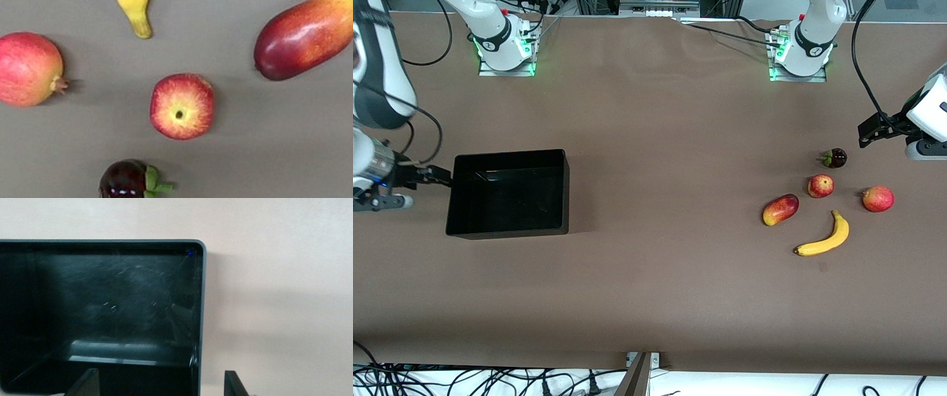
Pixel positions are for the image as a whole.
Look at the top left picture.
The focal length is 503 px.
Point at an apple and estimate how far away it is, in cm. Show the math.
Location: (181, 105)
Edges: (182, 74), (182, 139)
Apparent size = 139 - 74 = 65 px
Actual size ≈ 6.6 cm
Depth = focal length * actual size / apparent size = 503 * 6.6 / 65 = 51.1 cm
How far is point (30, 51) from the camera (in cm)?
50.3
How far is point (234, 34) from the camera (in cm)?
55.0
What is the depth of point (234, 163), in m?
0.575
